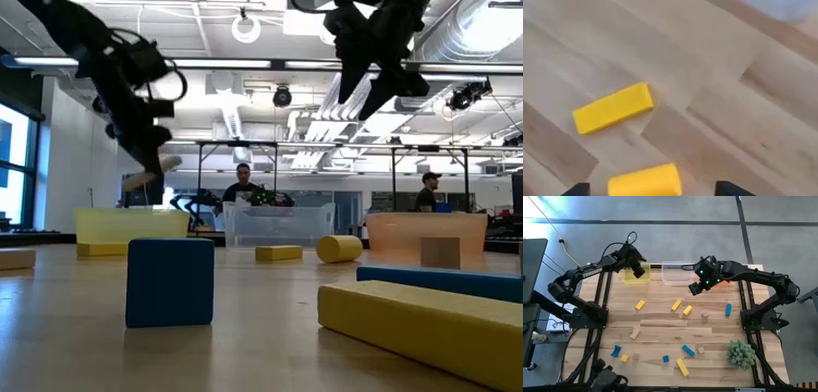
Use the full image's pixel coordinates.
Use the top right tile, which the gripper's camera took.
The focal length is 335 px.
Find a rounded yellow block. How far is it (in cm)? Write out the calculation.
Location: (644, 184)
Edges: (607, 195), (679, 179)
Apparent size = sqrt((679 - 607)^2 + (195 - 179)^2) = 74 px
Real size ≈ 6.5 cm
Depth = focal length * real size / apparent size = 335 * 6.5 / 74 = 29.4 cm
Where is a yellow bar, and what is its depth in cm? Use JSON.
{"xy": [612, 107], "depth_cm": 31.1}
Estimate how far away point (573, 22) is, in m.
0.34
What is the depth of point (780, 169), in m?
0.28
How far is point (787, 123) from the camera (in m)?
0.28
